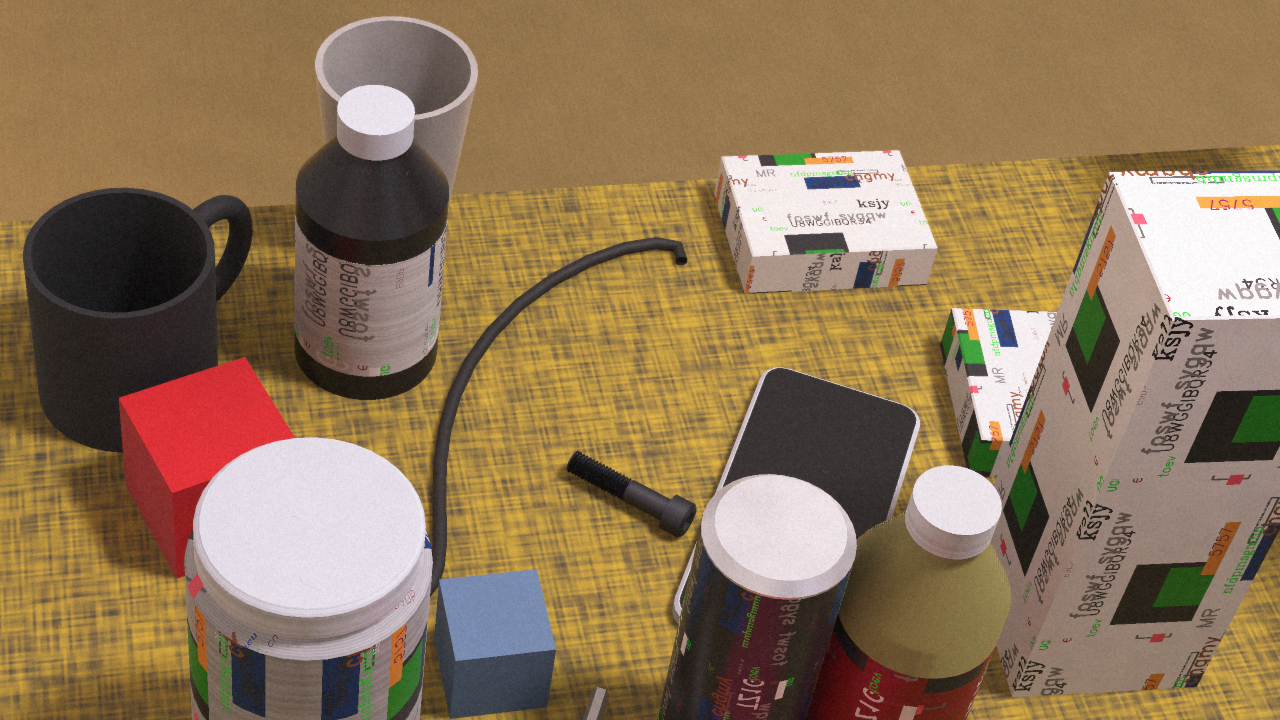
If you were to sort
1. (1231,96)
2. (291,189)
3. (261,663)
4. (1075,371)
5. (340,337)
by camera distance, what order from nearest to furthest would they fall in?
1. (261,663)
2. (1075,371)
3. (340,337)
4. (291,189)
5. (1231,96)

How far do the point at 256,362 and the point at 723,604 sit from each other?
0.957 ft

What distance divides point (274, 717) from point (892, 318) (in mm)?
402

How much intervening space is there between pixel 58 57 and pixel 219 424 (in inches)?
50.41

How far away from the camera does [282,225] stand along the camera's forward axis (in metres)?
0.997

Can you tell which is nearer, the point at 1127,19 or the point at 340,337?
the point at 340,337

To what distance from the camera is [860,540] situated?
0.769 m

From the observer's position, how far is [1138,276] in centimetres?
73.5

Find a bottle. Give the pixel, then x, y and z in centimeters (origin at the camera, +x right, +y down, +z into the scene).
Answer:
(369,251), at (-10.7, -4.3, 86.7)

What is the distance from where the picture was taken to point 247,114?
6.582 ft

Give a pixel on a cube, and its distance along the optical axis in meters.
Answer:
(494, 643), 0.807 meters

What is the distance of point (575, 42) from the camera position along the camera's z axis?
2135 millimetres

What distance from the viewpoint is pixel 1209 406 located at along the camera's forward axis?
0.746 m

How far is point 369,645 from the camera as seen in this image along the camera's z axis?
0.686 meters

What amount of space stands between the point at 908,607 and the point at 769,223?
298 mm

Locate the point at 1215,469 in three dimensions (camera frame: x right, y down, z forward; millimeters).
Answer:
(203, 39, 772)

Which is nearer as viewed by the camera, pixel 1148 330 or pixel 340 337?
pixel 1148 330

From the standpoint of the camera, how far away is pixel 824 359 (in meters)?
0.980

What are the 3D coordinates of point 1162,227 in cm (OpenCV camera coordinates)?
(17.6, -4.5, 73.9)
